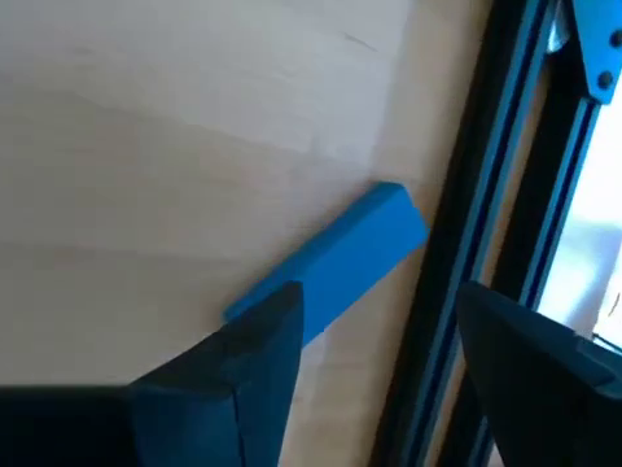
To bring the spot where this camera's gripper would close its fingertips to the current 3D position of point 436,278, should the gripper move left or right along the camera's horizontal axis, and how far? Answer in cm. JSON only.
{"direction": "right", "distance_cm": 4.5}

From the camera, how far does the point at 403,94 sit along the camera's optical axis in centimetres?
18.8

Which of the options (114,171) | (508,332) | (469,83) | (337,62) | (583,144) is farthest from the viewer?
(583,144)

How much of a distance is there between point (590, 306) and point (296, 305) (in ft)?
0.948

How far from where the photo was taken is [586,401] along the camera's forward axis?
5.8cm

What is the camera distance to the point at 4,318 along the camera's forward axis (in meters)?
0.148

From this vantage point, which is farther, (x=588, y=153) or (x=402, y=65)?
(x=588, y=153)

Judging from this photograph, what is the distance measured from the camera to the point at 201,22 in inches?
5.86

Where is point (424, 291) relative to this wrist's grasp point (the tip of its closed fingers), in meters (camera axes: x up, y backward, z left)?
(-0.011, -0.108, -0.040)

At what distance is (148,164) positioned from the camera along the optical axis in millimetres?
154

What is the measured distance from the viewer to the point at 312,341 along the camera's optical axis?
0.201m

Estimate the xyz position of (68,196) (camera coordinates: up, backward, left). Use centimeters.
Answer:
(1.2, -14.7, 8.1)

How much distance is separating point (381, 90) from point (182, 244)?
10.6cm

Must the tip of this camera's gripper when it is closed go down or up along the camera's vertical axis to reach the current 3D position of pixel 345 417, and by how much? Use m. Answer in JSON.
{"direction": "down", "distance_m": 0.079}

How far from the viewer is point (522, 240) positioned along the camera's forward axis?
23.1cm

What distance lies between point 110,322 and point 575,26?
24.8 cm

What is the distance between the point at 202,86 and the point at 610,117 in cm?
24.1

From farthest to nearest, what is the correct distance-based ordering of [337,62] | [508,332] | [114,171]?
[337,62] → [114,171] → [508,332]

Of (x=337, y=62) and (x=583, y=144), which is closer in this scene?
(x=337, y=62)

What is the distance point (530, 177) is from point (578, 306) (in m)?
0.117

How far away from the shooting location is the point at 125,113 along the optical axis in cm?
14.7

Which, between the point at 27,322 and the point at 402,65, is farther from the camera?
the point at 402,65

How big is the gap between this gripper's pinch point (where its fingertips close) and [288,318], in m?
0.033

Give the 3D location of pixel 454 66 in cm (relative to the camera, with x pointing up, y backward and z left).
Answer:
(7.9, -19.5, -6.8)

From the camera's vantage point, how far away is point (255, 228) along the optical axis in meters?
0.175

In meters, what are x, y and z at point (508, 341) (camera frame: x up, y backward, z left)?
(-0.022, -0.081, -0.040)

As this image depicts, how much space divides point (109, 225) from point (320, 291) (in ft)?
0.278
